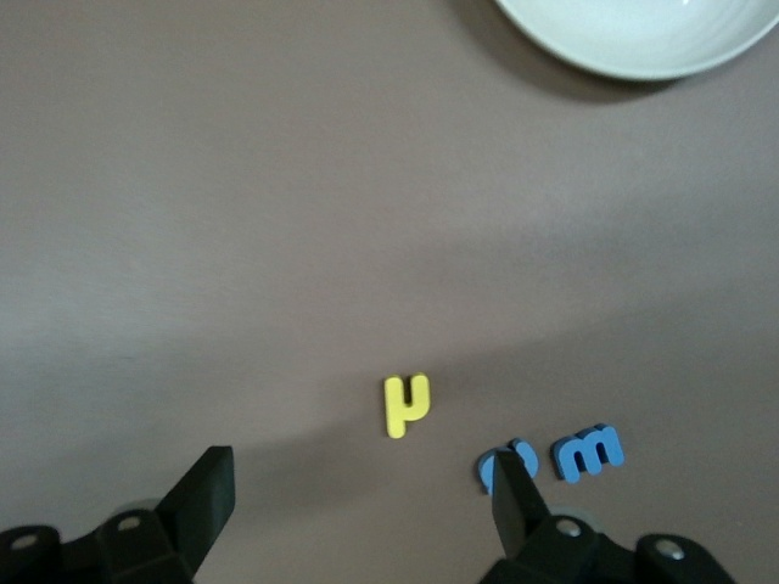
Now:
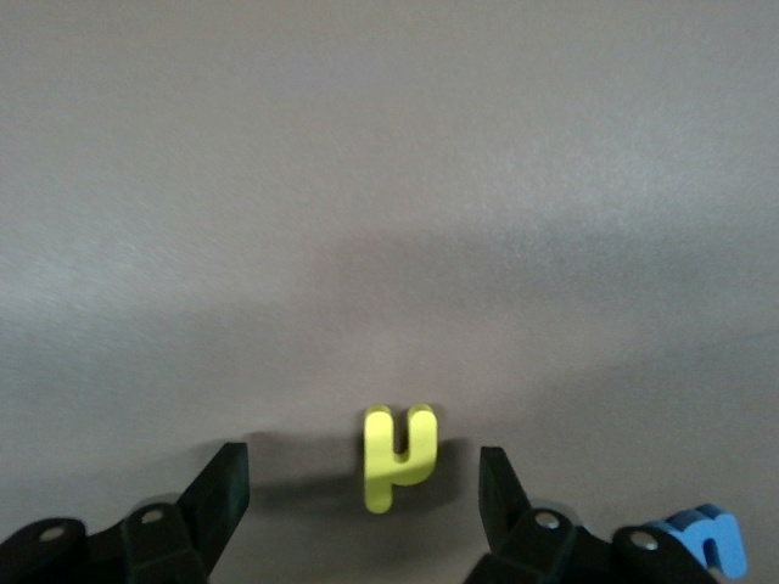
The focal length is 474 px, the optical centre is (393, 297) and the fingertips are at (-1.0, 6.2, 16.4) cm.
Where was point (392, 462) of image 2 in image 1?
[402, 407]
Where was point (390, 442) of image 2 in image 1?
[400, 394]
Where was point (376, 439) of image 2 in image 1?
[392, 393]
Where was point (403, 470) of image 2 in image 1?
[410, 411]
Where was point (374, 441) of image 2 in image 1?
[391, 394]
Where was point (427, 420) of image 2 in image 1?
[423, 381]
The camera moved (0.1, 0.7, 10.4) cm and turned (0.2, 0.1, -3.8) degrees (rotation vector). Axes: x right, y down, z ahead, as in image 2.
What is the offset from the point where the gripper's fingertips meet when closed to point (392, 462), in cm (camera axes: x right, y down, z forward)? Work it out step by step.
Match in image 1: (402, 407)
Lens distortion: small
Without the rotation = (402, 407) rotated by (-0.2, -0.1, 3.8) degrees = (394, 409)
Shift in y = 409 - 462 = -53 px
Pixels from centre = 409 - 297 = 112 px
Depth = (focal length · move down - pixels from centre · move ahead) / shift = (474 · 0.7 - 112 · 10.4) / (-53) = (331.8 - 1164.8) / (-53) = -833 / (-53) = 15.7 cm
Right of the camera = (x - centre x) · depth / focal length = (392 - 393) · 15.7 / 474 = 0.0 cm
Down from the camera = (y - centre y) · depth / focal length = (462 - 297) · 15.7 / 474 = 5.5 cm
From the fingertips = (right, down, depth) - fingertips = (0.0, 5.5, 15.7) - (-1.0, 6.2, 16.4) = (1.0, -0.7, -0.7) cm
Between the fingers? yes
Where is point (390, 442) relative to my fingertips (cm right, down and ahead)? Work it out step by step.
Match in image 1: (400, 394)
Lens distortion: small
Without the rotation = (400, 394) rotated by (-0.2, -0.1, 3.8) degrees = (393, 396)
Shift in y = 396 - 442 = -46 px
Pixels from centre = 396 - 297 = 99 px
Depth = (focal length · move down - pixels from centre · move ahead) / shift = (474 · 0.7 - 99 · 10.4) / (-46) = (331.8 - 1029.6) / (-46) = -697.8 / (-46) = 15.2 cm
Right of the camera = (x - centre x) · depth / focal length = (390 - 393) · 15.2 / 474 = -0.1 cm
Down from the camera = (y - centre y) · depth / focal length = (442 - 297) · 15.2 / 474 = 4.6 cm
From the fingertips = (right, down, depth) - fingertips = (-0.1, 4.6, 15.2) - (-1.0, 6.2, 16.4) = (0.9, -1.6, -1.2) cm
Between the fingers? maybe
